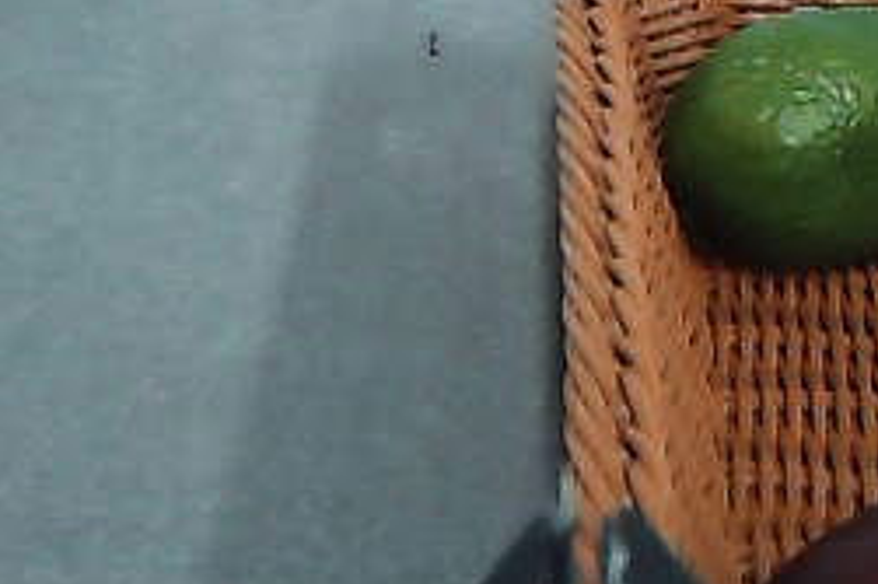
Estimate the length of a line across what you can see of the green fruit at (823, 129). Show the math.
Real size ≈ 5.8 cm
Edges: (823, 8), (823, 264)
Size in pixels = 264 - 8 = 256 px
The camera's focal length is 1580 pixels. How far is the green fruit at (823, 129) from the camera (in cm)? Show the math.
Depth = focal length × real size / size in pixels = 1580 × 5.8 / 256 = 35.8 cm
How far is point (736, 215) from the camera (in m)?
0.347
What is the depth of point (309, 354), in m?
0.341
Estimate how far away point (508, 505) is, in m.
0.309
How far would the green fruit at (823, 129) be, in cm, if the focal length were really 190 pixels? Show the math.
Depth = focal length × real size / size in pixels = 190 × 5.8 / 256 = 4.3 cm
